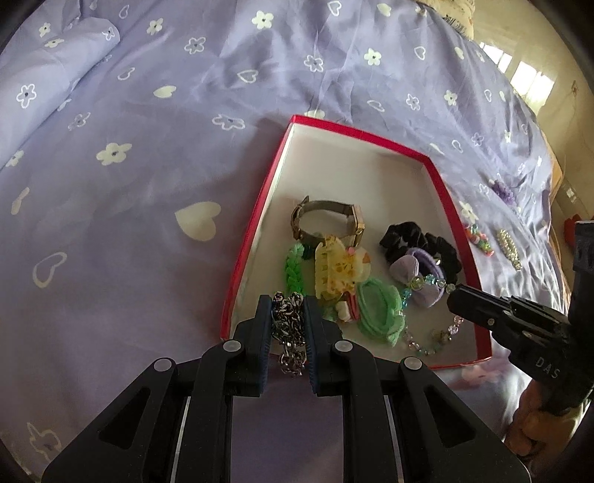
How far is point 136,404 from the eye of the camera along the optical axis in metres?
0.05

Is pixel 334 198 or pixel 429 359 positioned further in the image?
pixel 334 198

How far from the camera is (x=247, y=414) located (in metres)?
0.10

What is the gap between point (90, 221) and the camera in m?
0.14

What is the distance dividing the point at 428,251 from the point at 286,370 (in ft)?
0.53

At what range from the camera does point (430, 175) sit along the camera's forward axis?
0.883 feet

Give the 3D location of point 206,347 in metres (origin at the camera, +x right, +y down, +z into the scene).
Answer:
(-0.047, 0.061, 0.119)

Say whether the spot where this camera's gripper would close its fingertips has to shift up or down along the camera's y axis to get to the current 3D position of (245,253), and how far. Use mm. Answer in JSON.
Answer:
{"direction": "up", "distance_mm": 28}

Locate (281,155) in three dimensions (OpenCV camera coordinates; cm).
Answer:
(-0.6, -9.3, 22.8)

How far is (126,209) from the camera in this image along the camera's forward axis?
156 millimetres

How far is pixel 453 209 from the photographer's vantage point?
8.47 inches

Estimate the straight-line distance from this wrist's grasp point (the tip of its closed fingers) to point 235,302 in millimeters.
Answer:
31

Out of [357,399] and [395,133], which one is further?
[395,133]

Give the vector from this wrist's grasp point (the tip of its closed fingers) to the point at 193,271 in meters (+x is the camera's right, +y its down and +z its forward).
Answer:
(-0.062, -0.017, 0.014)

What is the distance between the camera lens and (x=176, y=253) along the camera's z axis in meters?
0.15

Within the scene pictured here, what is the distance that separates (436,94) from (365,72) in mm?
205

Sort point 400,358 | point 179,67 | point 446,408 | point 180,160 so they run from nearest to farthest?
point 446,408
point 400,358
point 180,160
point 179,67

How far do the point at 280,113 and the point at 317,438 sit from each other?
35.9 cm

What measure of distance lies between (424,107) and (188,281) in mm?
585

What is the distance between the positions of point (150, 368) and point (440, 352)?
19.6 cm

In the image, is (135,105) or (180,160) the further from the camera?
(135,105)

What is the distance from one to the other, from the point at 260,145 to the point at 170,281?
176mm

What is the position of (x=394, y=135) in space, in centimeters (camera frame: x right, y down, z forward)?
(18.3, -18.3, 32.5)

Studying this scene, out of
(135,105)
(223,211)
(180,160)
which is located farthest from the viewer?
(135,105)

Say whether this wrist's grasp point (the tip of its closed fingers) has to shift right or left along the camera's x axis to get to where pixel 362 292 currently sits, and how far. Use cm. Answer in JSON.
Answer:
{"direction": "right", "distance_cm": 5.5}

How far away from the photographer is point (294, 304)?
0.12 meters

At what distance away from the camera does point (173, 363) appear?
6.8cm
